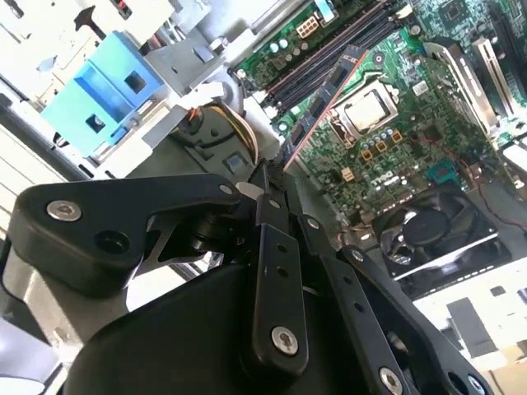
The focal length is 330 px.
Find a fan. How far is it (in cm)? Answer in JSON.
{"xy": [428, 234], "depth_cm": 29.7}
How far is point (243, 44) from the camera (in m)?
0.33
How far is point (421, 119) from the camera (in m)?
0.35
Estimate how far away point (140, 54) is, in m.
0.20
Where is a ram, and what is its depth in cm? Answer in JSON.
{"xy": [320, 111], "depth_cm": 16.4}
